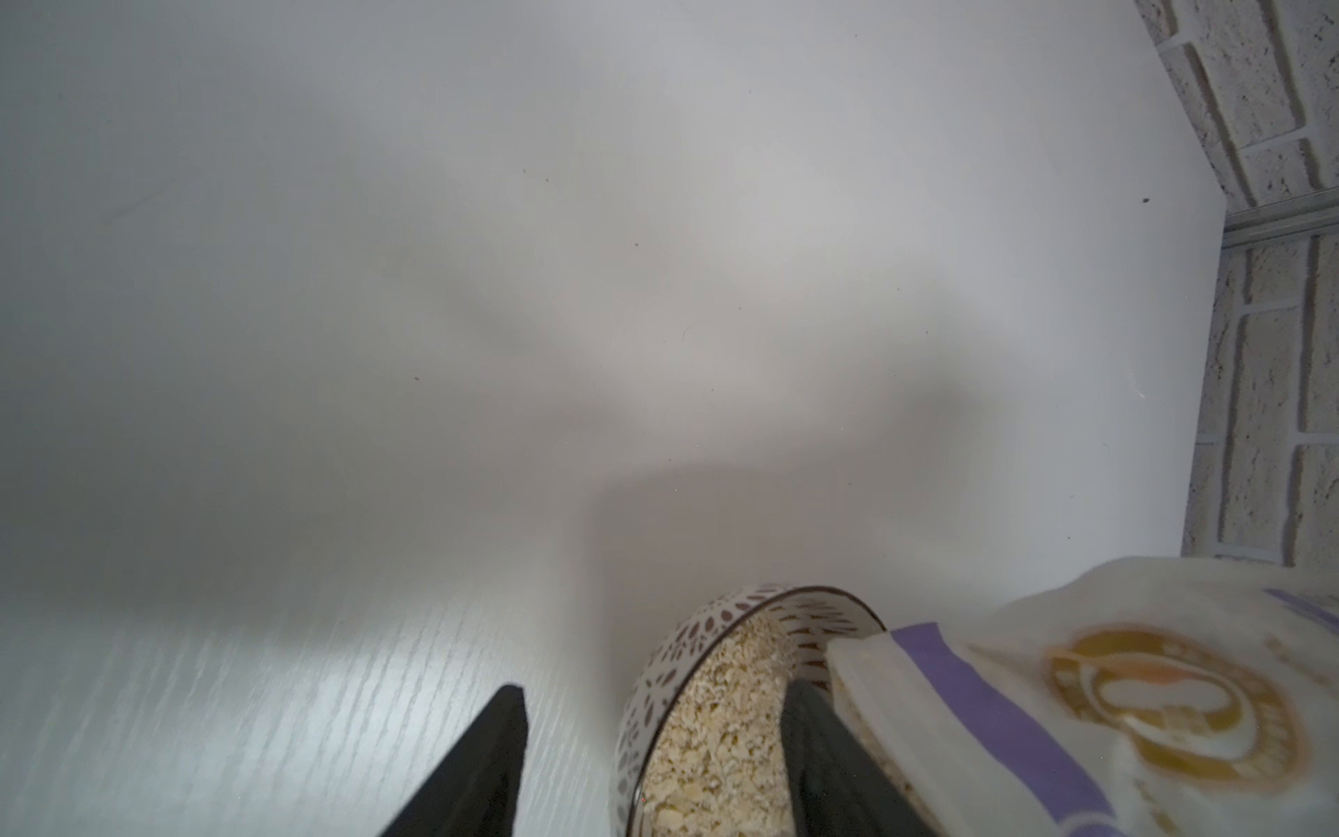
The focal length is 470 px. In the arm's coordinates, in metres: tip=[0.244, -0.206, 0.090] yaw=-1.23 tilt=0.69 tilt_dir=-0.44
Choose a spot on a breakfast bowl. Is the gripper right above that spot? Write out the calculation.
Breakfast bowl: at (697, 629)
Spot straight below the gripper: (549, 585)
Error right in the picture ≈ 0.031 m
Error up in the picture ≈ -0.007 m
Picture right, in the arm's axes = (cos(yaw), sin(yaw)) = (cos(-1.23), sin(-1.23)) = (0.334, -0.942)
Picture up, in the arm's axes = (-sin(yaw), cos(yaw)) = (0.942, 0.334)
Move = error right · picture right + error up · picture up = 0.031 · (0.334, -0.942) + (-0.007) · (0.942, 0.334) = (0.004, -0.032) m
Target = tip + move = (0.244, -0.206) + (0.004, -0.032) = (0.248, -0.238) m
Distance to move = √(0.004² + (-0.032)²) = 0.032 m
Lined up (within 0.02 m)? 0.032 ≥ 0.02, so no
